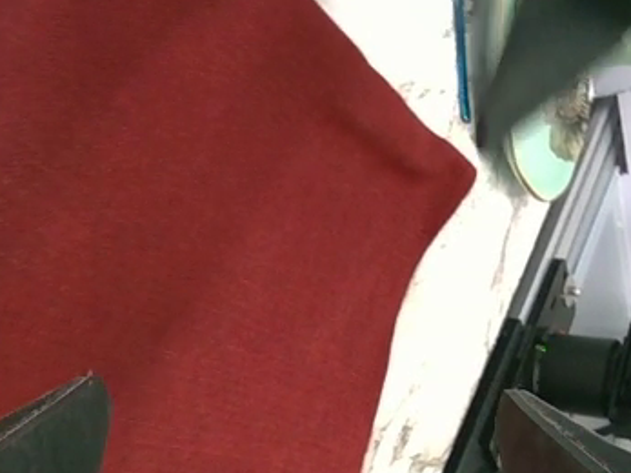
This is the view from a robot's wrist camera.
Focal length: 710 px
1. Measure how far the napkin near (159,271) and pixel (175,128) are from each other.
~4.9cm
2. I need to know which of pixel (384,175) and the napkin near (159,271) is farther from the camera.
pixel (384,175)
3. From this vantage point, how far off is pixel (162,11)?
~24.3cm
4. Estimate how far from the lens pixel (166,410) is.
~24.6cm
